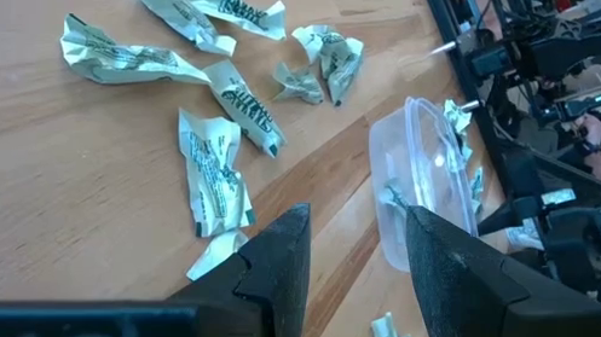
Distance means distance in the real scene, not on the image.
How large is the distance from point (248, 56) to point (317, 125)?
6.8cm

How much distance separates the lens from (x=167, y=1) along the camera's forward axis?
0.615 ft

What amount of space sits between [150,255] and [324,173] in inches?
5.30

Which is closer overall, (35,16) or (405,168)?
(35,16)

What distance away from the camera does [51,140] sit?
0.143 meters

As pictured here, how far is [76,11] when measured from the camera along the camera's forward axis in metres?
0.162

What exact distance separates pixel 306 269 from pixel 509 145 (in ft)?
2.249

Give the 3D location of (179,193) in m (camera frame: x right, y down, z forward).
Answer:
(-0.053, 0.011, 0.176)

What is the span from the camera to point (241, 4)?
22.2 cm

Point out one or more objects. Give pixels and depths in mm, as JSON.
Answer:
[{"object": "packets", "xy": [217, 167], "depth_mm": 186}]

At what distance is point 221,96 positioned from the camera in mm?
203

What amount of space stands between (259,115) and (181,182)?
59 mm

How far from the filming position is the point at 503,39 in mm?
605

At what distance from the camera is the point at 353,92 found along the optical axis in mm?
333

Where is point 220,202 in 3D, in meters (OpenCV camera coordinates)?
(-0.037, 0.016, 0.185)

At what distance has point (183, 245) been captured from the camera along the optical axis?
171mm

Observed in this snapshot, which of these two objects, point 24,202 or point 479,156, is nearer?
point 24,202
